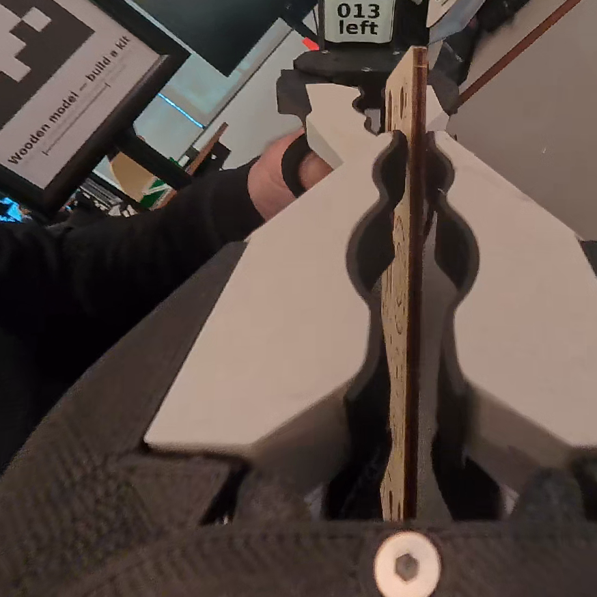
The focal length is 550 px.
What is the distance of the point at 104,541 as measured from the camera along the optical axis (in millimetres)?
66

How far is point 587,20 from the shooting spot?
38.1 cm

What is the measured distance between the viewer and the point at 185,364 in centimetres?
8.1

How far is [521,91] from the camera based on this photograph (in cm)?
41.0
